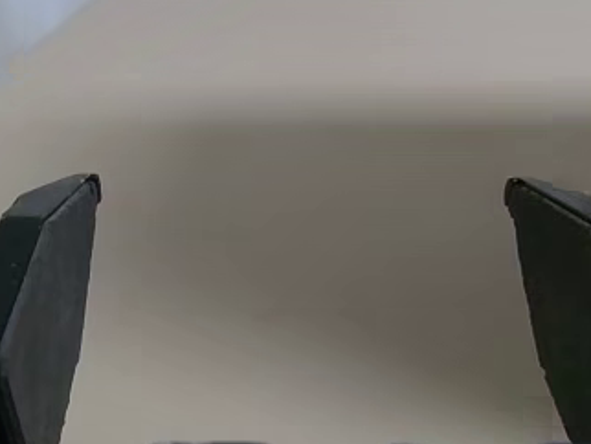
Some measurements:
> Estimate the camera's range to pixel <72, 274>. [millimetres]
About 93 millimetres.
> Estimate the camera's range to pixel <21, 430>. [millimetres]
About 72 millimetres.
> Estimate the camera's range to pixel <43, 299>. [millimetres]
About 80 millimetres.
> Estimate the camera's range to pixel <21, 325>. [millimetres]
About 73 millimetres.
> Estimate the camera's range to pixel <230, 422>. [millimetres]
About 219 millimetres.
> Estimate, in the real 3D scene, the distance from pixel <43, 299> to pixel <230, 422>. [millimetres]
About 149 millimetres.
